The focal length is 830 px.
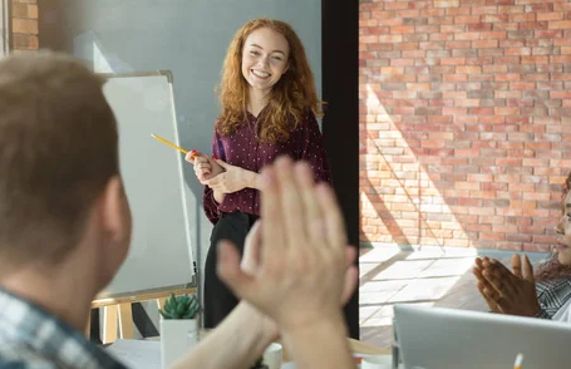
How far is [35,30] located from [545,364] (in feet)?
11.4

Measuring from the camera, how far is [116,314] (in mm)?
3457

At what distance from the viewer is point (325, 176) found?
3.28 metres

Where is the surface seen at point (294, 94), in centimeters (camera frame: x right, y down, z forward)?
(3, -36, 330)

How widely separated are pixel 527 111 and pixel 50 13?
435 centimetres

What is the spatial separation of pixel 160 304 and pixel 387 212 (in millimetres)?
4358

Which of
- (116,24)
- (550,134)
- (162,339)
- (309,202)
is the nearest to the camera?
(309,202)

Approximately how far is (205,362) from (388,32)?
669cm

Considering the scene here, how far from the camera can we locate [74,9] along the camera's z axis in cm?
422

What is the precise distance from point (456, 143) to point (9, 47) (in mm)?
4347

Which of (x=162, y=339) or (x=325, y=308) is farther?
(x=162, y=339)

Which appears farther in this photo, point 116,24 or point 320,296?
point 116,24

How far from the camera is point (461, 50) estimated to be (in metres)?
7.23

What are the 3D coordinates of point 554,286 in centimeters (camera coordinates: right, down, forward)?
(69, 26, 216)

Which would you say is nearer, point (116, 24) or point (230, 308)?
point (230, 308)

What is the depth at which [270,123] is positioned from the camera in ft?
10.7

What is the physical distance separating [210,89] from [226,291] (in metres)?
1.05

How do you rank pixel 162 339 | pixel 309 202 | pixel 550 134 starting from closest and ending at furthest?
pixel 309 202 → pixel 162 339 → pixel 550 134

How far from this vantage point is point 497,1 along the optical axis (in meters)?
7.09

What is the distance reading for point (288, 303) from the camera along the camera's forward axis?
702mm

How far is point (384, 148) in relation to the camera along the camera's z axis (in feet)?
25.1

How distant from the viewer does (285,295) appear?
0.70 metres

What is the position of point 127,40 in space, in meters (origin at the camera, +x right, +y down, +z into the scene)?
(-0.78, -0.71, 4.11)
